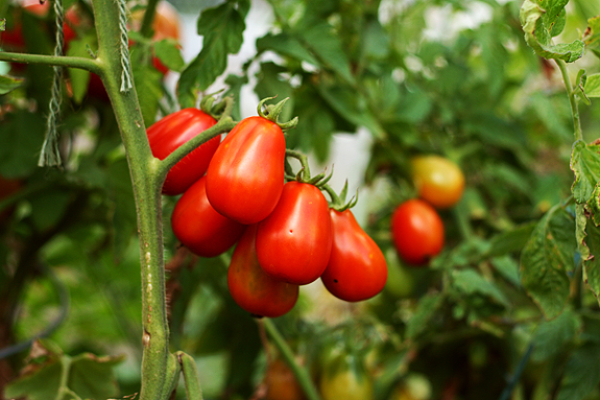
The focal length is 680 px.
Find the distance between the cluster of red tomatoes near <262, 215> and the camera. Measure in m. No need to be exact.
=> about 0.40 m
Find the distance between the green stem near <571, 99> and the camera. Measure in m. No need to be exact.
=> about 0.43 m
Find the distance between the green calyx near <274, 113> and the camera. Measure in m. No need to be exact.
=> about 0.42 m
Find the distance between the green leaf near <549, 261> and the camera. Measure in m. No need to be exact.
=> about 0.47 m
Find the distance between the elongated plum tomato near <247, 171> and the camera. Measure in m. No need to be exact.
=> about 0.39 m
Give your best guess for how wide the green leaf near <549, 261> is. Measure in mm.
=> about 37 mm
